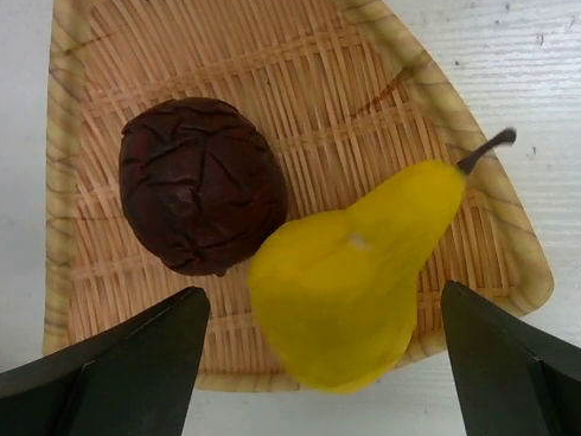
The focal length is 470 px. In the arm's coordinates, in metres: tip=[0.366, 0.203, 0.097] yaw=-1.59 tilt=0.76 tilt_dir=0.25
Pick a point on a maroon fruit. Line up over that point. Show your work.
Maroon fruit: at (199, 184)
Spot straight below the gripper: (325, 293)
Gap right in the image ≈ -0.049 m
Gap up in the image ≈ 0.035 m
Image right, in the arm's axes = (cos(yaw), sin(yaw)) = (cos(-1.59), sin(-1.59)) = (-0.019, -1.000)
Image up, in the arm's axes = (-sin(yaw), cos(yaw)) = (1.000, -0.019)
Move = gap right · image right + gap up · image up = -0.049 · (-0.019, -1.000) + 0.035 · (1.000, -0.019) = (0.036, 0.048) m
Goal = tip + move = (0.366, 0.203) + (0.036, 0.048) = (0.402, 0.251) m
Length of the move = √(0.036² + 0.048²) = 0.060 m
Lined up to begin with (within 0.02 m)? 0.060 ≥ 0.02, so no
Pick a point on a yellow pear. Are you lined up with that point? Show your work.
Yellow pear: at (343, 284)
Spot straight below the gripper: (325, 293)
Gap right in the image ≈ 0.006 m
Gap up in the image ≈ 0.003 m
Image right, in the arm's axes = (cos(yaw), sin(yaw)) = (cos(-1.59), sin(-1.59)) = (-0.019, -1.000)
Image up, in the arm's axes = (-sin(yaw), cos(yaw)) = (1.000, -0.019)
Move = gap right · image right + gap up · image up = 0.006 · (-0.019, -1.000) + 0.003 · (1.000, -0.019) = (0.003, -0.006) m
Goal = tip + move = (0.366, 0.203) + (0.003, -0.006) = (0.369, 0.197) m
Length of the move = √(0.003² + (-0.006)²) = 0.007 m
Lined up (within 0.02 m)? 0.007 < 0.02, so yes
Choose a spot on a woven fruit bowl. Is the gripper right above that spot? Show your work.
Woven fruit bowl: at (171, 43)
Spot straight below the gripper: (325, 293)
Gap right in the image ≈ -0.079 m
Gap up in the image ≈ 0.095 m
Image right, in the arm's axes = (cos(yaw), sin(yaw)) = (cos(-1.59), sin(-1.59)) = (-0.019, -1.000)
Image up, in the arm's axes = (-sin(yaw), cos(yaw)) = (1.000, -0.019)
Move = gap right · image right + gap up · image up = -0.079 · (-0.019, -1.000) + 0.095 · (1.000, -0.019) = (0.097, 0.077) m
Goal = tip + move = (0.366, 0.203) + (0.097, 0.077) = (0.463, 0.280) m
Length of the move = √(0.097² + 0.077²) = 0.124 m
Lined up (within 0.02 m)? 0.124 ≥ 0.02, so no
